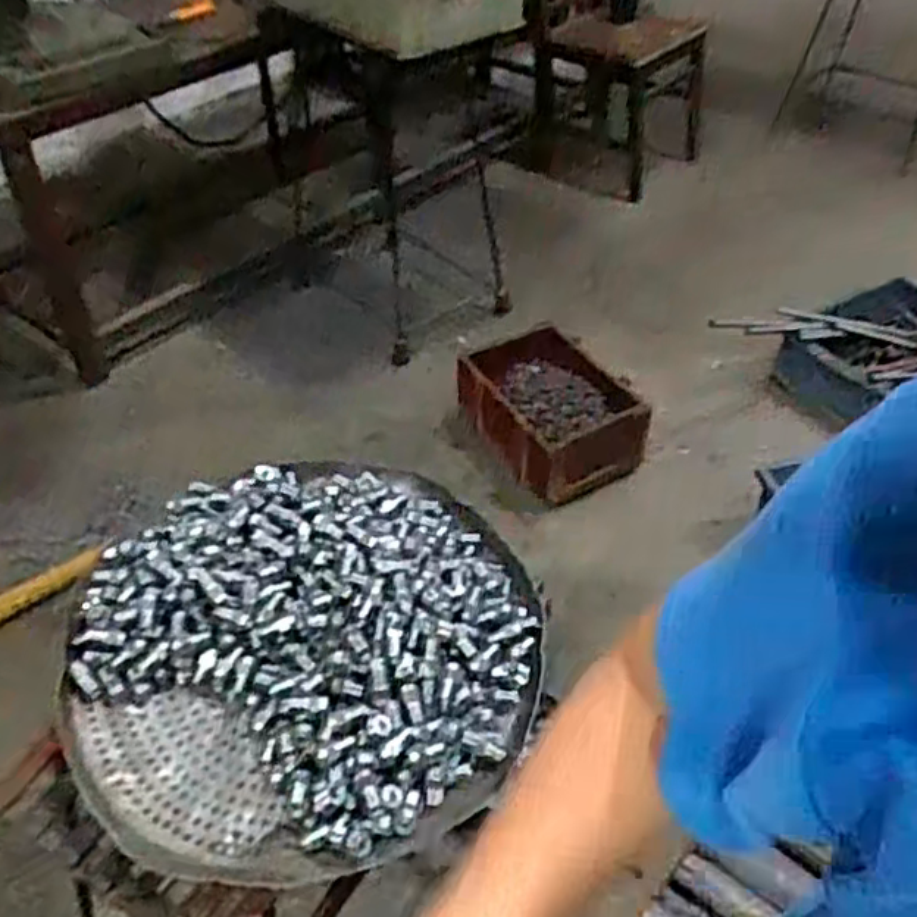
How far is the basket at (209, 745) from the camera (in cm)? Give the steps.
Endpoints: (121, 851), (527, 570)
True size ~ 40.0 cm
Apparent size = sqrt((527 - 121)**2 + (851 - 570)**2) = 494 px
Focal length ~ 900 px
Distance = focal length * true size / apparent size = 900 * 40.0 / 494 = 72.9 cm
